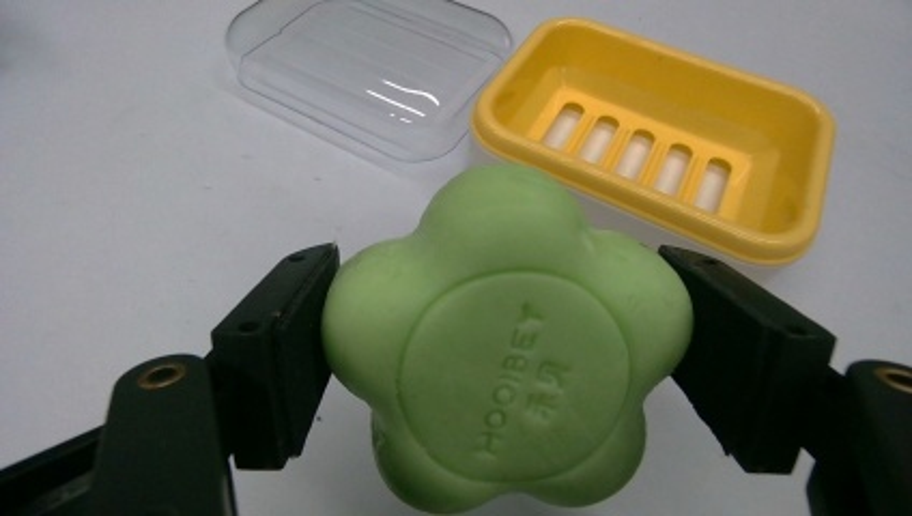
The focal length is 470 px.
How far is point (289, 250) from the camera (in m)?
0.187
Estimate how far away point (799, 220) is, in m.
0.159
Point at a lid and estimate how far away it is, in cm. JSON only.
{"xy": [368, 69], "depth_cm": 24.7}
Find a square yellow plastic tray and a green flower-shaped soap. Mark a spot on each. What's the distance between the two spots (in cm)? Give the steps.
Square yellow plastic tray: at (691, 142), depth ≈ 21.1 cm
Green flower-shaped soap: at (508, 317), depth ≈ 6.9 cm
Difference across the image ≈ 11.7 cm
Depth difference = 21.1 - 6.9 = 14.2 cm
Distance = sqrt(difference across the image^2 + depth difference^2) = sqrt(11.7^2 + 14.2^2) = 18.4 cm
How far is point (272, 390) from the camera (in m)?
0.068
